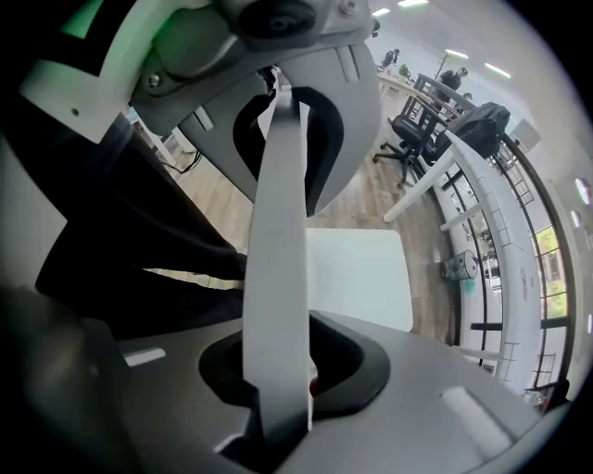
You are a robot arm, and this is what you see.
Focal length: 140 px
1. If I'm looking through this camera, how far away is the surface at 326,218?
96.9 cm
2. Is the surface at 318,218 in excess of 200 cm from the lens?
no
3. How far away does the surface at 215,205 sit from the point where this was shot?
97.2 cm
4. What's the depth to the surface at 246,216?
95.0 cm
